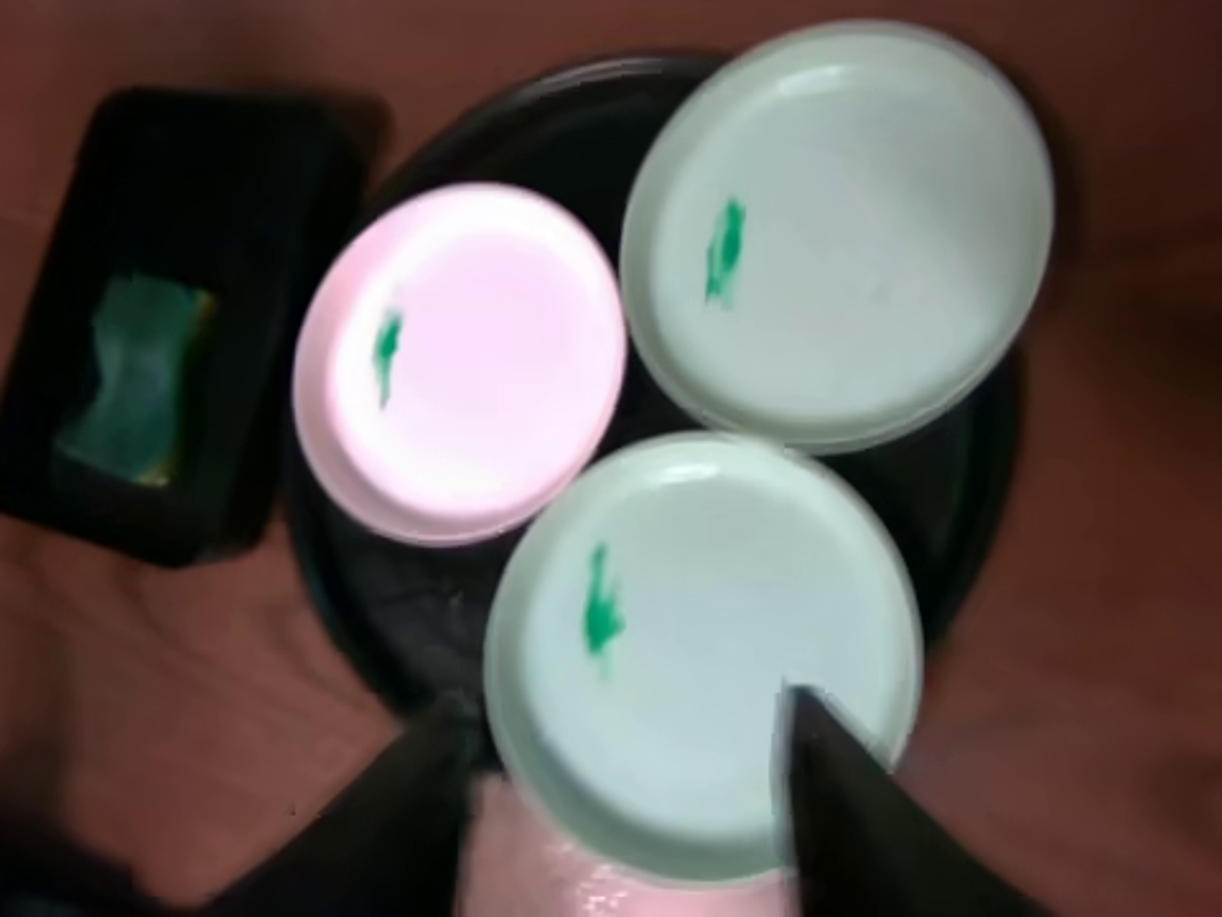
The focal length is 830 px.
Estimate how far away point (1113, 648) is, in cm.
32.5
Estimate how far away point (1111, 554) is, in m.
0.33
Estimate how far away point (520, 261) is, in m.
0.43
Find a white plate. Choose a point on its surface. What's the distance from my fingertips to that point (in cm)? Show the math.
Where the fingertips would meet: pixel (612, 758), depth ≈ 9.5 cm
White plate: pixel (709, 538), depth ≈ 37.3 cm
Ahead = object depth - fingertip depth = 37.3 - 9.5 = 27.8 cm
Right of the fingertips ≈ 4.3 cm
Down from the fingertips ≈ 0.3 cm
Straight-line distance = sqrt(ahead^2 + right^2 + down^2) = sqrt(27.8^2 + 4.3^2 + 0.3^2) = 28.1 cm
